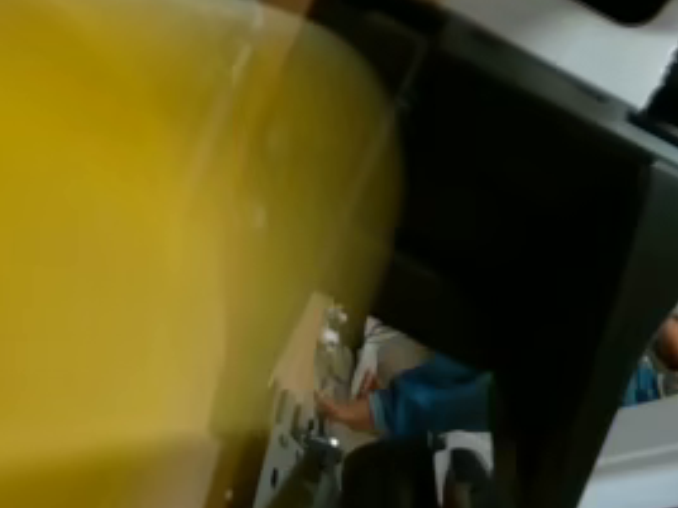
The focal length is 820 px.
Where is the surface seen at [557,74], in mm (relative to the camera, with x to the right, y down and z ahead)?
(43, -35, 157)

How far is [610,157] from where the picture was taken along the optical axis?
0.498 feet

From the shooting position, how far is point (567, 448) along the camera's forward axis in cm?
11.9

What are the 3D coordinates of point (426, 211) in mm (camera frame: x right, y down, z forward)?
(19, -9, 173)

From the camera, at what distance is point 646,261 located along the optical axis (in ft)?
0.437

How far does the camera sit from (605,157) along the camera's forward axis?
0.152m

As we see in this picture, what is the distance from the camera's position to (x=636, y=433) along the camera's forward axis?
44.9 cm

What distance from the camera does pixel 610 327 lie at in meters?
0.127

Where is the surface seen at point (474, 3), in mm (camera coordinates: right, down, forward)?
(27, -50, 159)

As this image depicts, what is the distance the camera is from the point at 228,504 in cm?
57.5

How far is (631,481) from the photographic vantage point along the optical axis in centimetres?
44.5

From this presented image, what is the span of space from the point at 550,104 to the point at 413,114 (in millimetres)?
27

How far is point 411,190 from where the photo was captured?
0.171 m
